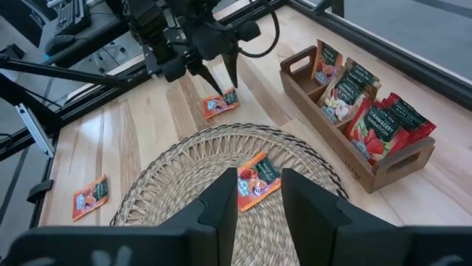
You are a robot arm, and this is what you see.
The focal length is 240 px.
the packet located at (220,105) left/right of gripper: left
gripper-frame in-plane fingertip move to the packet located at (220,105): 45 millimetres left / 62 millimetres down
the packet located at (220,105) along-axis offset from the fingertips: 392 millimetres
